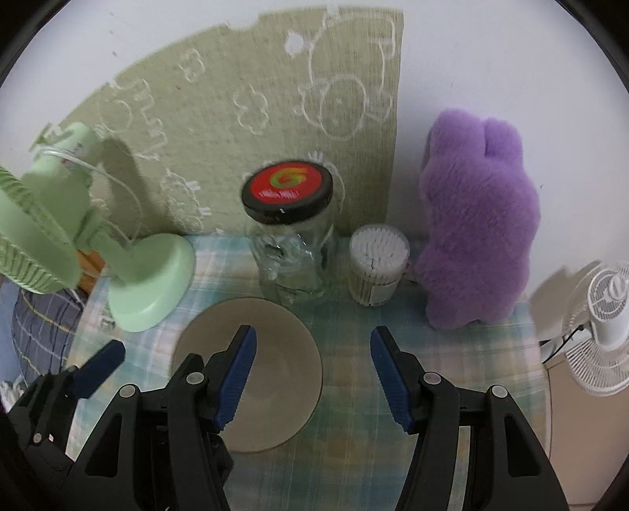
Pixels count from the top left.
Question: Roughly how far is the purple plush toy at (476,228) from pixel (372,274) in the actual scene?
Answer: roughly 10cm

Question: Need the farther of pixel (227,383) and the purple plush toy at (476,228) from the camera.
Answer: the purple plush toy at (476,228)

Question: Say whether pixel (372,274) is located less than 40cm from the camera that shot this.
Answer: yes

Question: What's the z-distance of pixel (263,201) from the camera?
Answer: roughly 17cm

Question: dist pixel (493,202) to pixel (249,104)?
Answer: roughly 25cm

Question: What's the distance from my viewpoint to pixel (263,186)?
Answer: roughly 18cm

